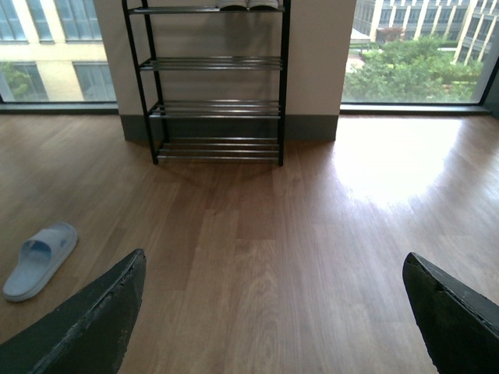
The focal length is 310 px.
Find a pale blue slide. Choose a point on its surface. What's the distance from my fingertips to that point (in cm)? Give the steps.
Where the fingertips would meet: pixel (274, 260), depth ≈ 10.0 cm
Pale blue slide: pixel (40, 260), depth ≈ 76.2 cm
Forward = object depth − fingertip depth = 76.2 − 10.0 = 66.2 cm
Right of the fingertips ≈ -52.7 cm
Down from the fingertips ≈ 15.1 cm
Distance = √(forward² + right² + down²) = √(66.2² + (-52.7)² + 15.1²) = 86.0 cm
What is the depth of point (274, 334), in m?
0.620
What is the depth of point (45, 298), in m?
0.694
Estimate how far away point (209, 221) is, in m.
0.915
